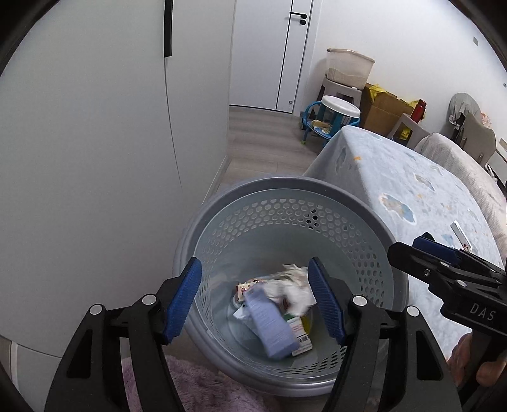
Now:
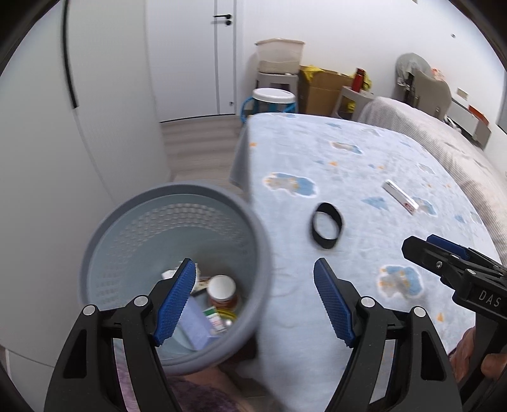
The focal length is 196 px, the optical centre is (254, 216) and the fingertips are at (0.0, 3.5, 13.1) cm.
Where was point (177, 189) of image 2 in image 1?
[296, 184]
